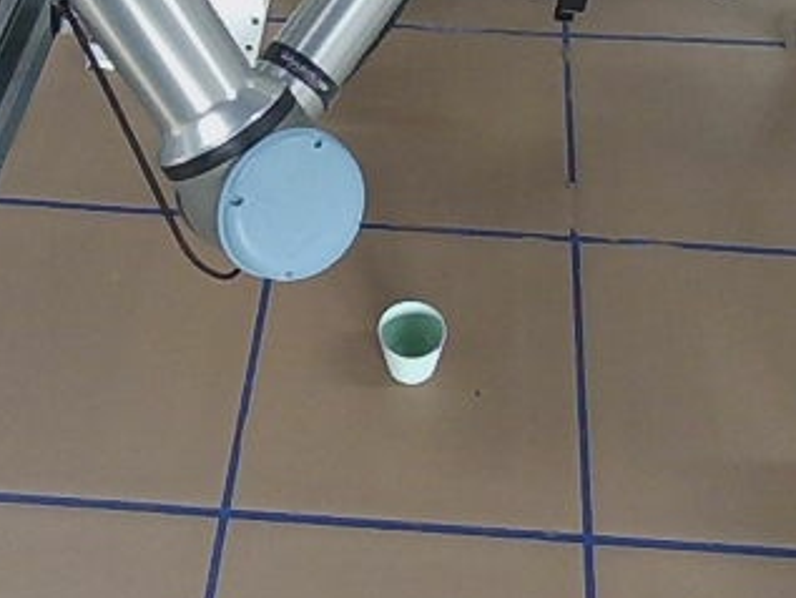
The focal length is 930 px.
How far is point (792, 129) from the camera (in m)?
1.351
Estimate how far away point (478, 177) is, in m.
1.300
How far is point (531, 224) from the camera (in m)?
1.253
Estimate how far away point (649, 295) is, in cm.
119.0
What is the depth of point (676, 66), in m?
1.423
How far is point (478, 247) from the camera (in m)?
1.227
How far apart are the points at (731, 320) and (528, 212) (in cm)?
29.7
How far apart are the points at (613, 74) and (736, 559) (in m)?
0.737
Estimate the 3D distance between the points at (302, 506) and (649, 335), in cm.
47.1
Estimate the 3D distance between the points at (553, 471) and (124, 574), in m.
0.482
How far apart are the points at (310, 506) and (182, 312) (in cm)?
30.5
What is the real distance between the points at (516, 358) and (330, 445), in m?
0.251
